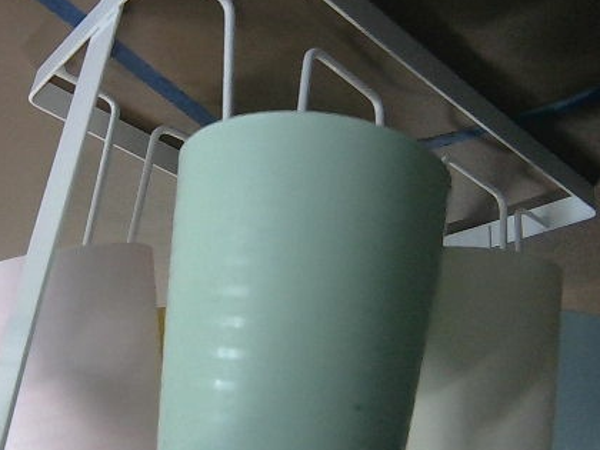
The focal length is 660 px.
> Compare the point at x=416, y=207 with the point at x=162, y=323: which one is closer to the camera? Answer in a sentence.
Between the point at x=416, y=207 and the point at x=162, y=323, the one that comes first in depth is the point at x=416, y=207.
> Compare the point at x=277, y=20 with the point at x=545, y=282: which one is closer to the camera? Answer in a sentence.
Between the point at x=277, y=20 and the point at x=545, y=282, the one that comes first in depth is the point at x=545, y=282.
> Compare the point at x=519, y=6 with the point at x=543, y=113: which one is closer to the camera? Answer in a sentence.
Between the point at x=519, y=6 and the point at x=543, y=113, the one that comes first in depth is the point at x=519, y=6.
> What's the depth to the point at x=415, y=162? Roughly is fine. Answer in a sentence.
The point at x=415, y=162 sits 16 cm from the camera.
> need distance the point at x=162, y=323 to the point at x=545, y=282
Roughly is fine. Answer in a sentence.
The 3D distance between the point at x=162, y=323 and the point at x=545, y=282 comes to 15 cm.
